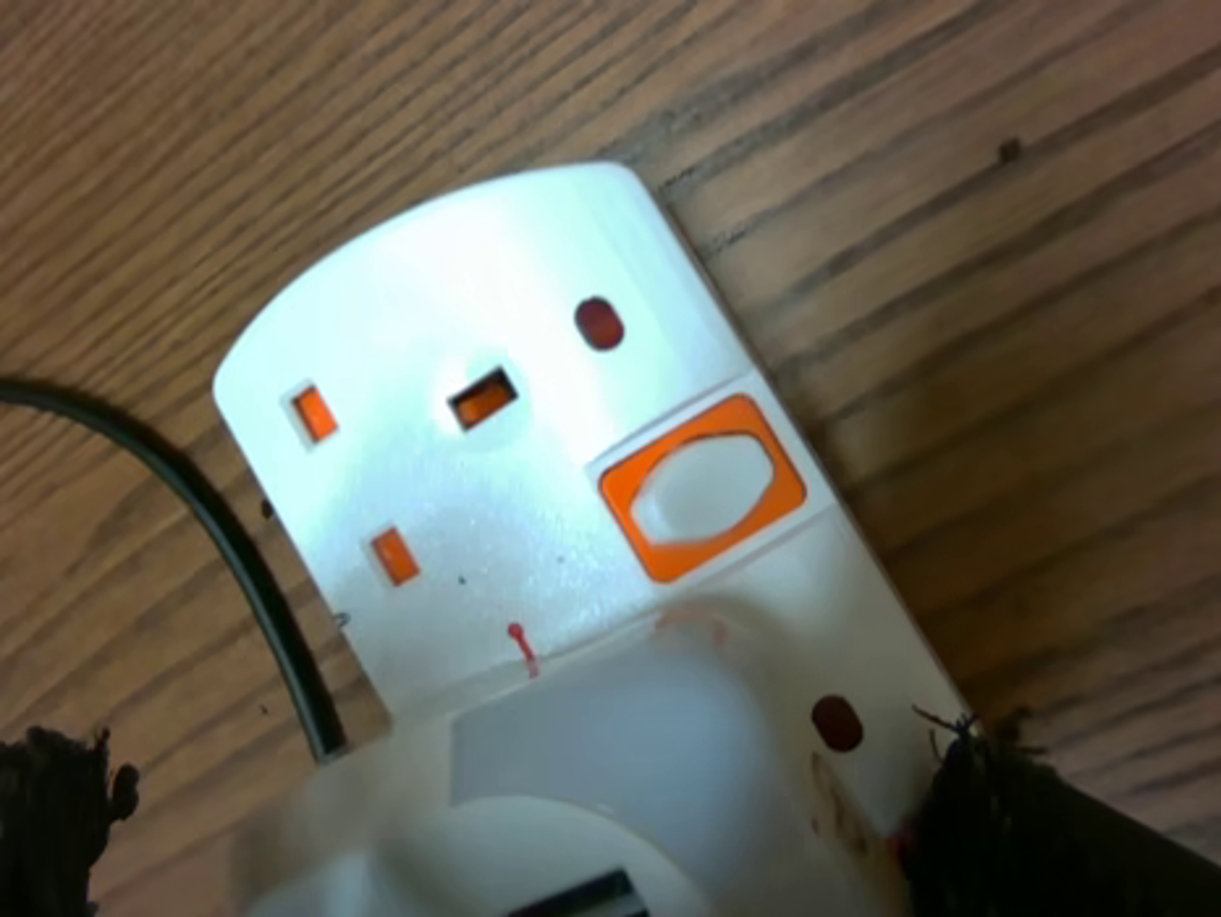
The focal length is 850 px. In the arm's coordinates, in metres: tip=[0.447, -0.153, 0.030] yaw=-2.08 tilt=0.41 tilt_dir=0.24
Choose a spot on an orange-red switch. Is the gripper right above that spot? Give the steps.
Orange-red switch: pixel (700, 499)
Going straight down, the gripper lands at: (519, 779)
Gap right in the image: about 0.017 m
Gap up in the image: about 0.030 m
Image right, in the arm's axes = (cos(yaw), sin(yaw)) = (cos(-2.08), sin(-2.08)) = (-0.487, -0.873)
Image up, in the arm's axes = (-sin(yaw), cos(yaw)) = (0.873, -0.487)
Move = gap right * image right + gap up * image up = 0.017 * (-0.487, -0.873) + 0.030 * (0.873, -0.487) = (0.018, -0.029) m
New position = tip + move = (0.447, -0.153) + (0.018, -0.029) = (0.465, -0.182) m
Distance to move = sqrt(0.018^2 + (-0.029)^2) = 0.034 m
Lined up (within 0.02 m)? 0.034 >= 0.02, so no
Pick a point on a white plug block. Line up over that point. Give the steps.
White plug block: pixel (582, 813)
Going straight down, the gripper lands at: (519, 779)
Gap right in the image: about 0.011 m
Gap up in the image: about 0.009 m, after correcting for the viewing angle (in raw pixels, the point is below the landing spot)
Image right, in the arm's axes = (cos(yaw), sin(yaw)) = (cos(-2.08), sin(-2.08)) = (-0.487, -0.873)
Image up, in the arm's axes = (-sin(yaw), cos(yaw)) = (0.873, -0.487)
Move = gap right * image right + gap up * image up = 0.011 * (-0.487, -0.873) + 0.009 * (0.873, -0.487) = (0.002, -0.014) m
New position = tip + move = (0.447, -0.153) + (0.002, -0.014) = (0.449, -0.167) m
Distance to move = sqrt(0.002^2 + (-0.014)^2) = 0.014 m
Lined up before the move (within 0.02 m)? 0.014 < 0.02, so yes
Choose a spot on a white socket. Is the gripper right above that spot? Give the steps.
White socket: pixel (507, 394)
Going straight down, the gripper lands at: (519, 779)
Gap right in the image: about -0.008 m
Gap up in the image: about 0.043 m
Image right, in the arm's axes = (cos(yaw), sin(yaw)) = (cos(-2.08), sin(-2.08)) = (-0.487, -0.873)
Image up, in the arm's axes = (-sin(yaw), cos(yaw)) = (0.873, -0.487)
Move = gap right * image right + gap up * image up = -0.008 * (-0.487, -0.873) + 0.043 * (0.873, -0.487) = (0.041, -0.014) m
New position = tip + move = (0.447, -0.153) + (0.041, -0.014) = (0.488, -0.167) m
Distance to move = sqrt(0.041^2 + (-0.014)^2) = 0.043 m
Lined up (within 0.02 m)? 0.043 >= 0.02, so no
